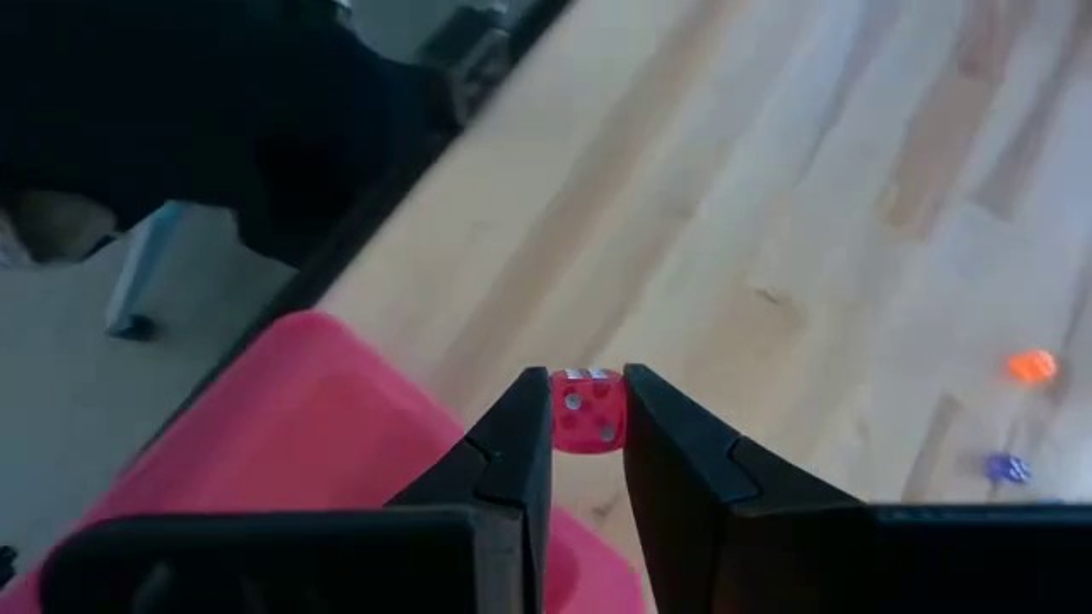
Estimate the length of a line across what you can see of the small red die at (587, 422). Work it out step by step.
Physical size ≈ 1.5 cm
Endpoints: (587, 370), (587, 452)
Size in the image = 452 − 370 = 82 px
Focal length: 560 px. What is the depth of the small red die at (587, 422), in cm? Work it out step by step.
Depth = focal length × physical size ÷ size in the image = 560 × 1.5 ÷ 82 = 10.2 cm
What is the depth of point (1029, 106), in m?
0.38
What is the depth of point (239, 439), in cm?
26.1
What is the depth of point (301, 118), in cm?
53.8
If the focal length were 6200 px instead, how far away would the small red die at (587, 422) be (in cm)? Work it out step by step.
Depth = focal length × physical size ÷ size in the image = 6200 × 1.5 ÷ 82 = 113.4 cm
